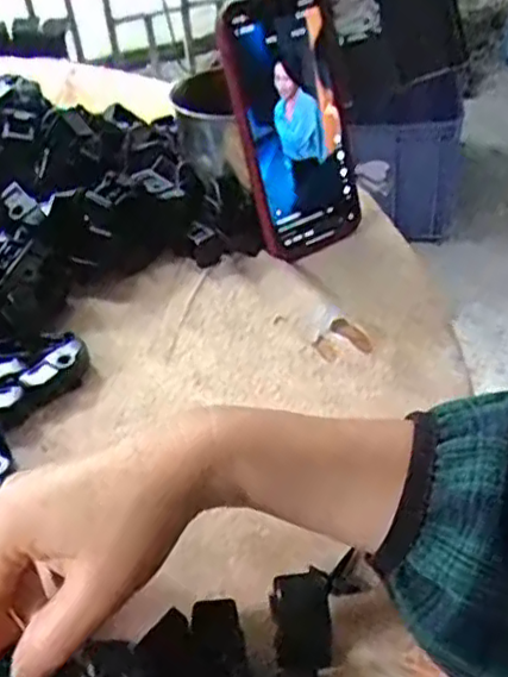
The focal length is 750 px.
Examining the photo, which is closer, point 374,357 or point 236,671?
point 236,671

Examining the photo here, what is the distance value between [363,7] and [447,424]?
170.8 cm

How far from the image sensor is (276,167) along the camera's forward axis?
507 mm

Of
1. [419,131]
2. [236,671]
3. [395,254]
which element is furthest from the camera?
[419,131]

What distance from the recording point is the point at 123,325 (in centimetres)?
48.3

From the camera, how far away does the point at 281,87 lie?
0.493m

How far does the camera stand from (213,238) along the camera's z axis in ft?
1.729

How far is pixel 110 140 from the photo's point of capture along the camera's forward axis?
568 mm

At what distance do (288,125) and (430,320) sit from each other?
161 mm

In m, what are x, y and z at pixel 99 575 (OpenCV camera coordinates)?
(-0.055, 0.085, 0.263)

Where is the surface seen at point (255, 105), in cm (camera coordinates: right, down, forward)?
(0.1, -14.7, 48.6)

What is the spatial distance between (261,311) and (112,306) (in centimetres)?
10.0

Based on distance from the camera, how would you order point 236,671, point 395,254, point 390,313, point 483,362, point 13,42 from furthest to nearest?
point 13,42 > point 483,362 > point 395,254 > point 390,313 > point 236,671

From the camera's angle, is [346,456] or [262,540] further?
[262,540]

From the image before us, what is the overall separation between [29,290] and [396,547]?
0.921ft

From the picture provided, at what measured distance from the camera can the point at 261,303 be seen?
19.21 inches

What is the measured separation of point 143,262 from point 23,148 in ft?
0.386

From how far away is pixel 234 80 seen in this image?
0.482 meters

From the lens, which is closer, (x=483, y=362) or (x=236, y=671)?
(x=236, y=671)

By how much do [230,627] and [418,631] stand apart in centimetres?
7.4

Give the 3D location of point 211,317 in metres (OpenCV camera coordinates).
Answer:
(-0.027, -0.013, 0.481)

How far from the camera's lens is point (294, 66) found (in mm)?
495

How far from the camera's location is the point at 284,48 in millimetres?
492
